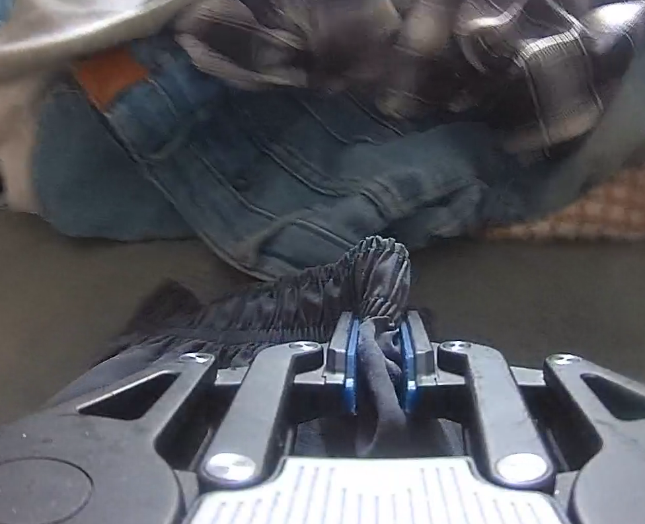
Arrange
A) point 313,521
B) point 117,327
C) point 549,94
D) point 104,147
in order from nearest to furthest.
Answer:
point 313,521 → point 549,94 → point 117,327 → point 104,147

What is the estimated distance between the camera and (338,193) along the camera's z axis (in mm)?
245

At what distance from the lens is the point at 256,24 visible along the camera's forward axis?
10.07 inches

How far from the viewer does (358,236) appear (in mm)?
227

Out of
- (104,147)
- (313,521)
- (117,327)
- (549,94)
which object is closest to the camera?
(313,521)

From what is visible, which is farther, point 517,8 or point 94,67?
point 94,67

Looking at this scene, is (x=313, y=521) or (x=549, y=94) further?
(x=549, y=94)

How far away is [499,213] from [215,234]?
6.15 inches

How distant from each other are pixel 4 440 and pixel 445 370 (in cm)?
7.9

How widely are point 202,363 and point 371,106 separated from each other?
229 millimetres

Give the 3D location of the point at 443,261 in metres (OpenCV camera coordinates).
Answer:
(0.060, 0.000, 0.243)

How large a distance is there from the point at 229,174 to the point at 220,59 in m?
0.07

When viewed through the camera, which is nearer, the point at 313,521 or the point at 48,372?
the point at 313,521

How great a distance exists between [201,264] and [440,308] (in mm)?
141

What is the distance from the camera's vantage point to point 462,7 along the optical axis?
23.9 cm

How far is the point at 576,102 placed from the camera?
20.8cm

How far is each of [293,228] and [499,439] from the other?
0.18 metres

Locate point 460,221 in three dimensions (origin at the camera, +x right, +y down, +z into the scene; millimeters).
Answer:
(68, -19, 237)

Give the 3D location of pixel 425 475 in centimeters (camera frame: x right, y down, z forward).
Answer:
(1.3, 2.8, 5.9)

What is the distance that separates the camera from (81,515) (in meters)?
0.05

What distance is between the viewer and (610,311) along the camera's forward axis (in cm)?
19.2

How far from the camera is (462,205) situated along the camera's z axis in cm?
23.7

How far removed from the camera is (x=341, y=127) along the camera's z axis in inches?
11.22
